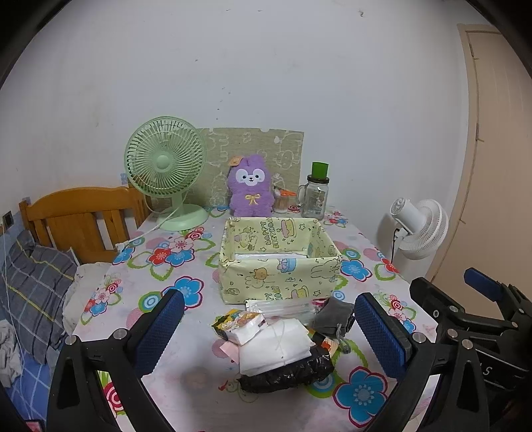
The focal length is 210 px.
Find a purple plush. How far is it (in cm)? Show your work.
Position in the image: (250, 179)
Endpoints: (229, 188), (270, 184)
Size in pixels = √((270 - 229)² + (188 - 184)²) = 41 px
True size ≈ 13.0 cm
Depth = focal length × true size / size in pixels = 210 × 13.0 / 41 = 66.6 cm
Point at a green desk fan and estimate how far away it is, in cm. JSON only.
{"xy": [165, 155], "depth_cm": 41.6}
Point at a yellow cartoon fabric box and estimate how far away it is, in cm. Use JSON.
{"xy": [311, 276], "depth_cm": 32.0}
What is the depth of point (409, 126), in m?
0.680
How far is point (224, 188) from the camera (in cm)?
71.4
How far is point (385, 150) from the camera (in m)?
0.726
